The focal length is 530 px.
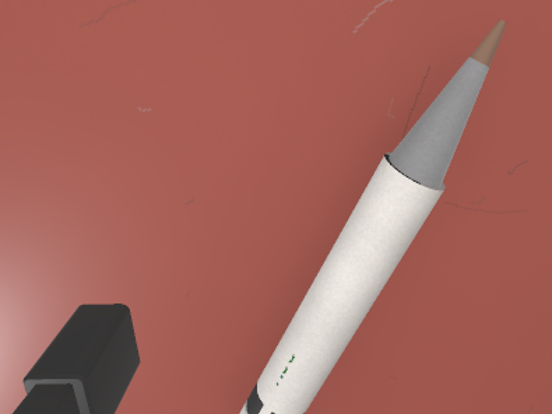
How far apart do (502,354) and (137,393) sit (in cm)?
12.0

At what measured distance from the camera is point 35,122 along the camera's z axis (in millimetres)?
144

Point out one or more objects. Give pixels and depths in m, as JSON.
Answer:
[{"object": "marker", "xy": [359, 263], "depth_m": 0.135}]

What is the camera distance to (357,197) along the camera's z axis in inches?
5.75

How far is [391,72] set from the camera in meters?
0.130

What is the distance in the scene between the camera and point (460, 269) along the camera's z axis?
6.04 inches

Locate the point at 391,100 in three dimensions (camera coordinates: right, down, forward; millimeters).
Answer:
(30, -28, 133)

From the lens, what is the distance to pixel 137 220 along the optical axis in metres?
0.155

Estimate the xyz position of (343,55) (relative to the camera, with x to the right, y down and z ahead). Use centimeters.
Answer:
(1.7, -3.8, 12.9)

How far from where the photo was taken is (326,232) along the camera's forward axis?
152 mm

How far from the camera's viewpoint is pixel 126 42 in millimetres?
133

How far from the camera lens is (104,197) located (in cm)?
15.3
